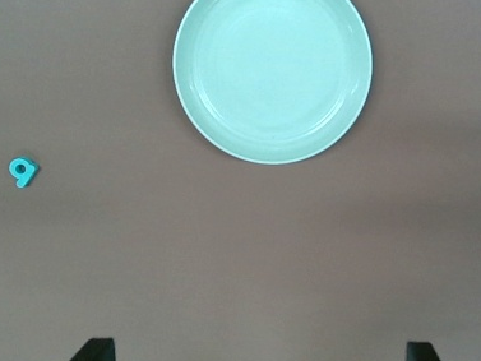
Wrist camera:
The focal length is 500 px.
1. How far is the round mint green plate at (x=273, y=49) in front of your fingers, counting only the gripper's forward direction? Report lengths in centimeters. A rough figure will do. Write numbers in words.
Thirty-six centimetres
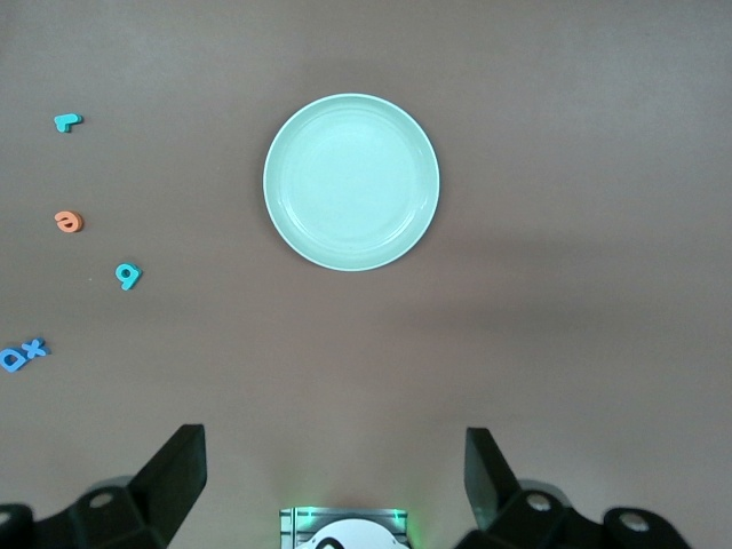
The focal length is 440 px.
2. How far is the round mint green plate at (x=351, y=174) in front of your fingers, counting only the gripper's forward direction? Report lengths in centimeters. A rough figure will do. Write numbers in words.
Thirty-seven centimetres
